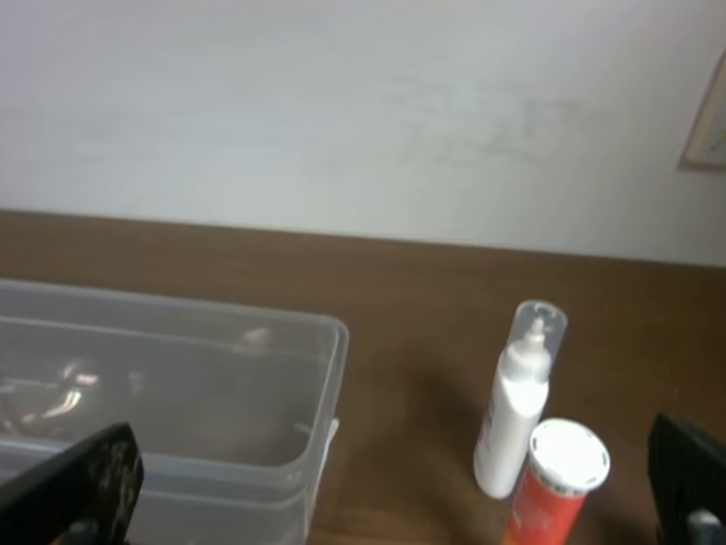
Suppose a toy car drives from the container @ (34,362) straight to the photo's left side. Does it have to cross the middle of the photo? no
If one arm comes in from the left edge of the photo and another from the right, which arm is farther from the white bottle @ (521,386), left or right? left
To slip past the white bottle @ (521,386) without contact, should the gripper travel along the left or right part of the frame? left
